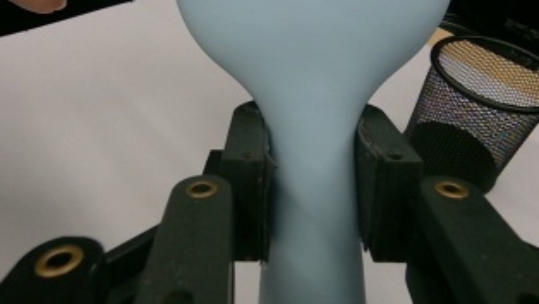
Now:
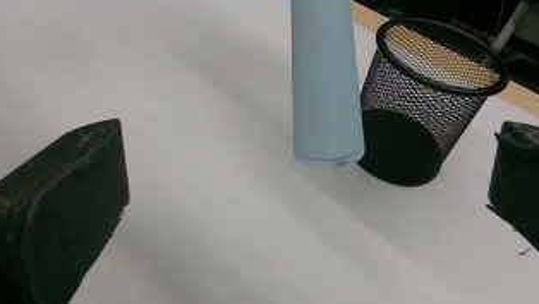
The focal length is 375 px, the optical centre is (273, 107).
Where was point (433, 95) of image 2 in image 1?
[488, 112]
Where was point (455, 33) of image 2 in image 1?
[511, 48]
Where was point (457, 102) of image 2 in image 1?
[513, 119]
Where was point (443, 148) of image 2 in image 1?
[498, 162]
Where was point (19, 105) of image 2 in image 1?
[103, 118]
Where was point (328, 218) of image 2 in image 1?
hidden
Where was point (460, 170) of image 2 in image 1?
[517, 184]
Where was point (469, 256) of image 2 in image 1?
hidden
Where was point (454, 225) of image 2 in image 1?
hidden
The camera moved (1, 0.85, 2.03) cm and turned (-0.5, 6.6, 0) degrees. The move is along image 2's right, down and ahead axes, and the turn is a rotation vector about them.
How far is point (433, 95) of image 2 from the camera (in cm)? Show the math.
Same point in image 1: (488, 112)
Lens distortion: small
Without the rotation = (488, 112) rotated by (0.5, -6.6, 0) degrees = (434, 109)
Disparity in y = 109 − 95 = 14 px
Pixels from centre = 109 − 107 = 2 px
Depth = (focal length × move down − pixels from centre × move ahead) / disparity = (375 × 0.85 − 2 × 2.03) / 14 = (318.75 − 4.06) / 14 = 314.69 / 14 = 22.5 cm
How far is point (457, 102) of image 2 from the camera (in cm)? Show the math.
Same point in image 1: (513, 119)
Lens distortion: small
Without the rotation = (513, 119) rotated by (0.5, -6.6, 0) degrees = (456, 115)
Disparity in y = 115 − 102 = 13 px
Pixels from centre = 115 − 107 = 8 px
Depth = (focal length × move down − pixels from centre × move ahead) / disparity = (375 × 0.85 − 8 × 2.03) / 13 = (318.75 − 16.24) / 13 = 302.51 / 13 = 23.3 cm
